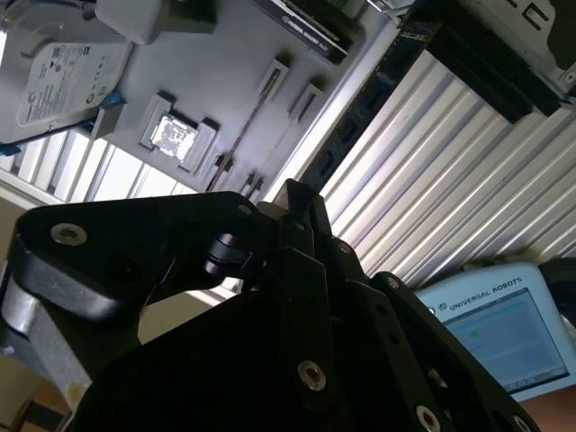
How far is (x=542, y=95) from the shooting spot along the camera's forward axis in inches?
7.02

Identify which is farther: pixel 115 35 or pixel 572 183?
pixel 572 183

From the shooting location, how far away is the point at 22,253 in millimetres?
65

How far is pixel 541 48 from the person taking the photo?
0.155 m

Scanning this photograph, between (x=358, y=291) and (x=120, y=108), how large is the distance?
12.50 inches

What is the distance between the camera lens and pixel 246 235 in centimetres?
10.7

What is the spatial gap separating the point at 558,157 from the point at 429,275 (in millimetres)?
178

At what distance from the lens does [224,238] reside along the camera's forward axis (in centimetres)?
10.3

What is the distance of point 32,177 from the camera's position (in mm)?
386

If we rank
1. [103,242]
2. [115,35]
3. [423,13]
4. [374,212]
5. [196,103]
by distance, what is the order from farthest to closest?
1. [374,212]
2. [196,103]
3. [115,35]
4. [423,13]
5. [103,242]

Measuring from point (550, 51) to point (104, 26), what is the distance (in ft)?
0.894

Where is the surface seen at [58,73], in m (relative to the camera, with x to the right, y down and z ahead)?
(-0.152, -0.095, 0.234)

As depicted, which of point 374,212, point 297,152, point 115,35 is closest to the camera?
point 115,35

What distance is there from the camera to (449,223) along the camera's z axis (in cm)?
38.7

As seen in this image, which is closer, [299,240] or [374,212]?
[299,240]

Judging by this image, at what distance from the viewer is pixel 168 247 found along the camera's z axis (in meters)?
0.088

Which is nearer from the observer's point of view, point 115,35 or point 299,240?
point 299,240

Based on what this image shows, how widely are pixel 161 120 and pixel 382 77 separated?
24.9 cm

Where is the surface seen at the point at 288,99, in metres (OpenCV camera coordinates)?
(0.001, -0.107, 0.328)

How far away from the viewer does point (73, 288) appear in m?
0.065

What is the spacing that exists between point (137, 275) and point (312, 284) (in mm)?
40

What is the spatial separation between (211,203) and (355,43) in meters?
0.264

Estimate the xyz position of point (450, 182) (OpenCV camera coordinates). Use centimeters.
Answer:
(16.8, -3.4, 36.6)
